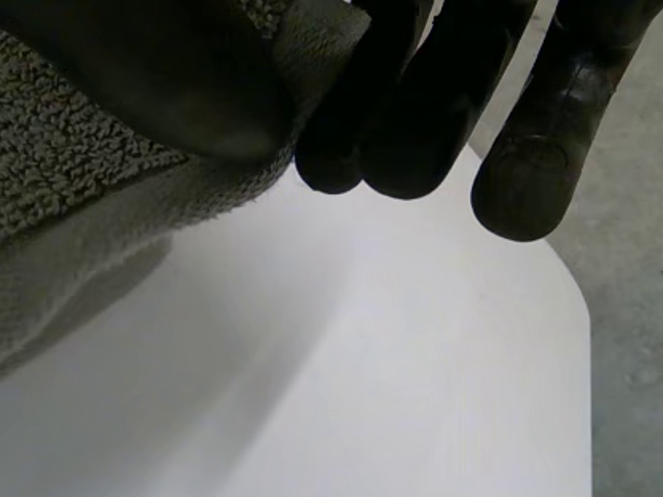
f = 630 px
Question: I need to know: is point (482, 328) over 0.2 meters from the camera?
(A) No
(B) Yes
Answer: (B) Yes

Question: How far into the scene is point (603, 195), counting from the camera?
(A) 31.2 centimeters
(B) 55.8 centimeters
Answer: (B) 55.8 centimeters

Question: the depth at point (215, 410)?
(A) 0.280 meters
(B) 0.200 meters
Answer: (B) 0.200 meters

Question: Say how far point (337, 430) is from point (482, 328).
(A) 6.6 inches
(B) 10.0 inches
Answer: (A) 6.6 inches

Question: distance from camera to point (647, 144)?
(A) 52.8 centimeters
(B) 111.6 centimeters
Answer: (A) 52.8 centimeters

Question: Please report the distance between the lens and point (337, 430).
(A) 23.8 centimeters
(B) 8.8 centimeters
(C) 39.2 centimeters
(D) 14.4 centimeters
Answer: (A) 23.8 centimeters

